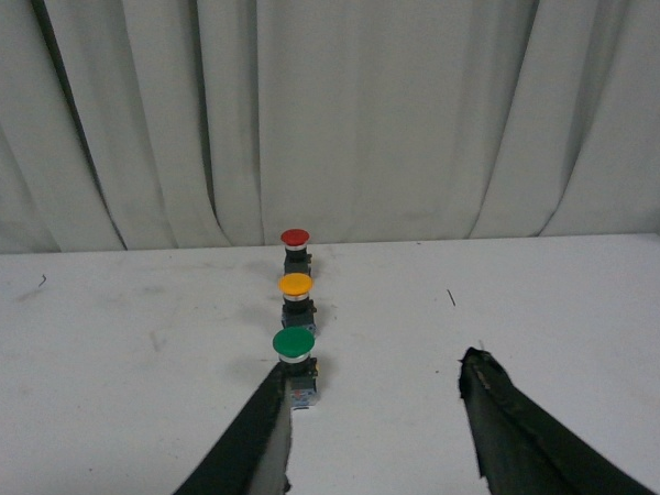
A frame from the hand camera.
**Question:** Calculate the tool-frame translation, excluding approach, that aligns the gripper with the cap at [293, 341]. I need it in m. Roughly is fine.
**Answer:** Left 0.04 m, then down 0.19 m

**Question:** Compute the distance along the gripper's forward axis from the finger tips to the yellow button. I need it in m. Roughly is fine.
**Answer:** 0.33 m

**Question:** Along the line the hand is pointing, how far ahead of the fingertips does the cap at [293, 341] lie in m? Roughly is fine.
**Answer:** 0.24 m

